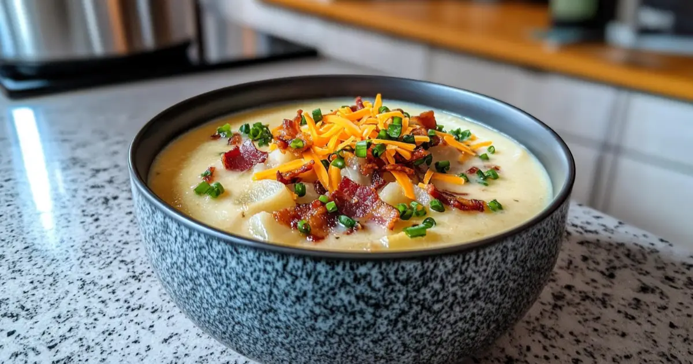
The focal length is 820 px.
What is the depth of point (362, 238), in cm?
27.7
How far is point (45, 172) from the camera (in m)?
0.43
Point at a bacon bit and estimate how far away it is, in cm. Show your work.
Location: (364, 203)
Opposite edges: (336, 190), (396, 221)
Size in pixels = sqrt((396 - 336)^2 + (221 - 190)^2) = 68 px
True size ≈ 2.4 cm
Distance = focal length * true size / size in pixels = 820 * 2.4 / 68 = 28.9 cm
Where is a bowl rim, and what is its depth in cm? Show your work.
Location: (339, 254)
Opposite edges: (127, 167), (567, 199)
Size in pixels = sqrt((567 - 127)^2 + (199 - 167)^2) = 441 px
True size ≈ 13.0 cm
Distance = focal length * true size / size in pixels = 820 * 13.0 / 441 = 24.2 cm
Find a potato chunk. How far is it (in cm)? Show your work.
Location: (264, 197)
Opposite edges: (235, 200), (291, 194)
Size in pixels = sqrt((291 - 235)^2 + (200 - 194)^2) = 56 px
True size ≈ 2.0 cm
Distance = focal length * true size / size in pixels = 820 * 2.0 / 56 = 29.3 cm
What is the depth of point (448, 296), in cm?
23.9
